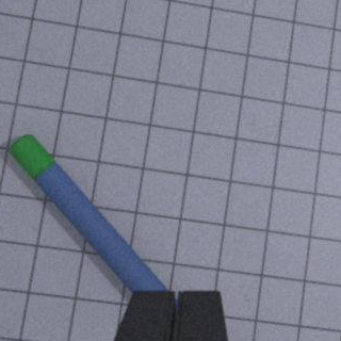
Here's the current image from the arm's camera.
tcp to the pen @ (83, 215) along the approach axis, how far
Answer:
79 mm
I need to center on the pen @ (83, 215). Shift left or right?
Answer:
left
